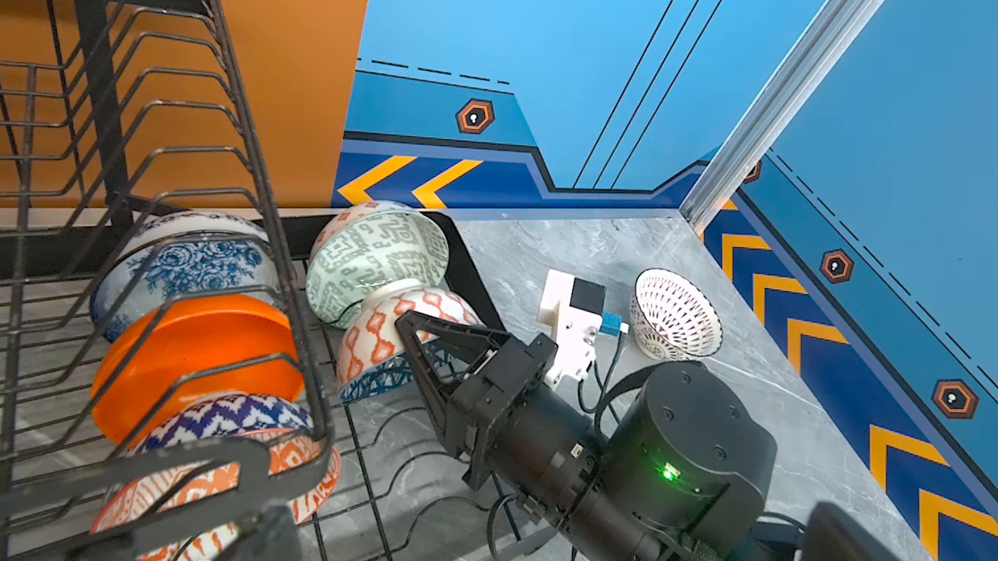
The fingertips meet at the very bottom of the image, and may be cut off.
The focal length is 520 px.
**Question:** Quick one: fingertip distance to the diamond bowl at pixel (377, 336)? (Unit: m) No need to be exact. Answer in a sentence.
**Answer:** The diamond bowl at pixel (377, 336) lies roughly 0.28 m from the fingertips.

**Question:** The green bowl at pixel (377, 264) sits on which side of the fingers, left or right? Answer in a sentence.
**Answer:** The green bowl at pixel (377, 264) lies to the gripper's left.

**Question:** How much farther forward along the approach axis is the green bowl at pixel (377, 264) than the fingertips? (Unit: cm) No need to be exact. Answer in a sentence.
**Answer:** The approach-axis offset between the TCP and the green bowl at pixel (377, 264) is 29 cm.

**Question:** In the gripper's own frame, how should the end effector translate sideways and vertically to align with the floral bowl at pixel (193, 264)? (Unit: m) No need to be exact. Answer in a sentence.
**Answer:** The in-plane displacement from the gripper axis to the floral bowl at pixel (193, 264) amounts to 0.22 m left and 0.07 m down.

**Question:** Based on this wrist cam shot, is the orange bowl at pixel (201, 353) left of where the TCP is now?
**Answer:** Yes

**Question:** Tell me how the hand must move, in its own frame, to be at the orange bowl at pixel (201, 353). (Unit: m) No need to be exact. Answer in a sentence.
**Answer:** The hand-frame displacement from the fingertips to the orange bowl at pixel (201, 353) is 0.21 m left, 0.11 m down and 0.19 m forward.

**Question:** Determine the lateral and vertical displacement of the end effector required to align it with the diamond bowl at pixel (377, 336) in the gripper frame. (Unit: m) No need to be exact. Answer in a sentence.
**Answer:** In the gripper frame, pointing the fingers straight at the diamond bowl at pixel (377, 336) calls for a shift of 0.12 m left and 0.12 m down.

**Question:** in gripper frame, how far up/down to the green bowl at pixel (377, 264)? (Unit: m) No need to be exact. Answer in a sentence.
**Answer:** The gripper's vertical error to the green bowl at pixel (377, 264), expressed in its own frame, is 0.11 m down.

